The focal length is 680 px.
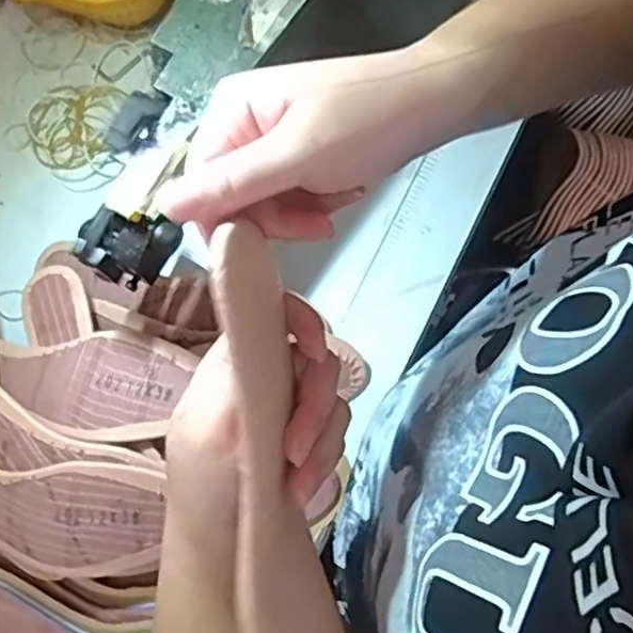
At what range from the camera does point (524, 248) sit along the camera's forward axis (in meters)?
1.034

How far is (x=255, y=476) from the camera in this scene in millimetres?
276

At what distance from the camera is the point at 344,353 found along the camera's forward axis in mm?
541

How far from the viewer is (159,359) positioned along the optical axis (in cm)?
49.0

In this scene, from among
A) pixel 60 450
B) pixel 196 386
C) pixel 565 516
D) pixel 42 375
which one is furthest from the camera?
pixel 42 375

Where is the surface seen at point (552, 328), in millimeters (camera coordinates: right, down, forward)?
(98, 5, 284)

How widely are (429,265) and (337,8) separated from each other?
0.807 feet

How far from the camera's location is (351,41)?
0.628 meters

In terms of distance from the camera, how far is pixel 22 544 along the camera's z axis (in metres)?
0.452

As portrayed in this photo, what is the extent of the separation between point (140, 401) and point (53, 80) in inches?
12.65

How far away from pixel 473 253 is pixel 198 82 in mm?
803

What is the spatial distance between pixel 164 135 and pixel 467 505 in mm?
265

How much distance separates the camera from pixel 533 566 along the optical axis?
0.242 m

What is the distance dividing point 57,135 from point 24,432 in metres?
0.272

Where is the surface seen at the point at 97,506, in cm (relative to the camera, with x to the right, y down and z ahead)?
(-14.0, 12.1, 43.9)

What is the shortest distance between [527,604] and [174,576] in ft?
0.493

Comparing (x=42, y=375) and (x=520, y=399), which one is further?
(x=42, y=375)

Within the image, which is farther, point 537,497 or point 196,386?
point 196,386

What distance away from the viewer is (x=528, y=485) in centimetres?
26.5

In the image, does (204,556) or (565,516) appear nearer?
(565,516)

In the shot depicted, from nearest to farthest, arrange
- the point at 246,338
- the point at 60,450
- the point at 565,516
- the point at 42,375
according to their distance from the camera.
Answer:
the point at 565,516 → the point at 246,338 → the point at 60,450 → the point at 42,375

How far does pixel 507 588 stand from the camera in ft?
0.799

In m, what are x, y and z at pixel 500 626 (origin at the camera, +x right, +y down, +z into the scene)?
(0.063, 0.105, 0.238)
